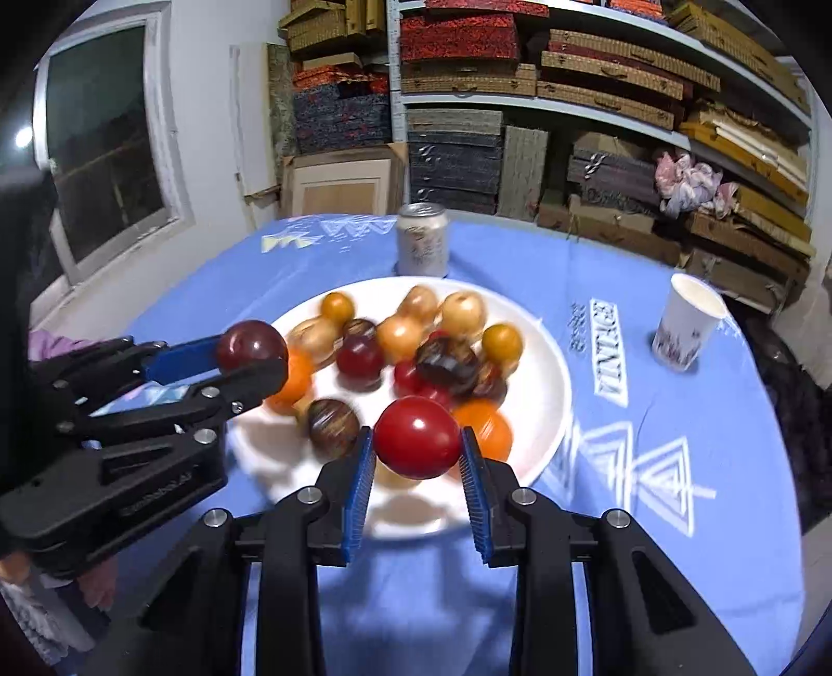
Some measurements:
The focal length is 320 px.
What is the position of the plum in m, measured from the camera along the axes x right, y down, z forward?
[-0.081, -0.005, 0.140]
